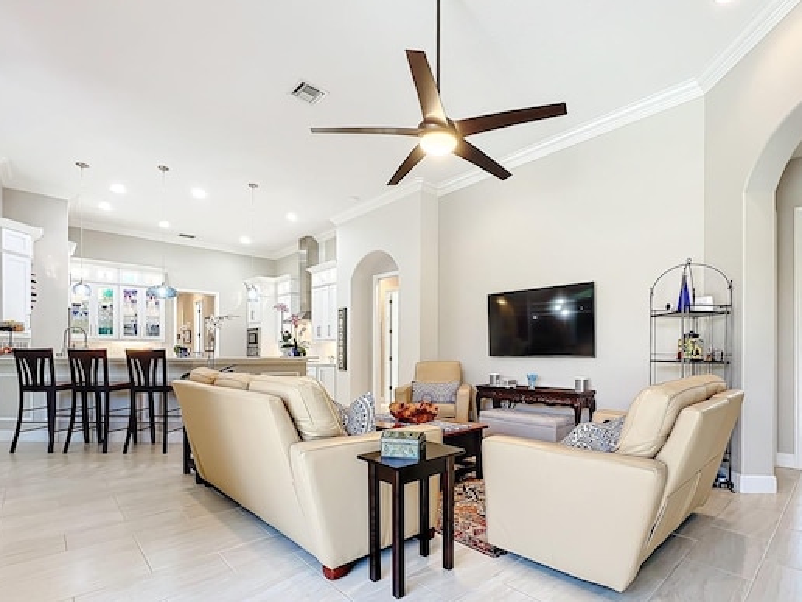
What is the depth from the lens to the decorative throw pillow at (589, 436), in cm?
213.1
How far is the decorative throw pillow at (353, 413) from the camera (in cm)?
251.6
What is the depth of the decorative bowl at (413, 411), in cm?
316.6
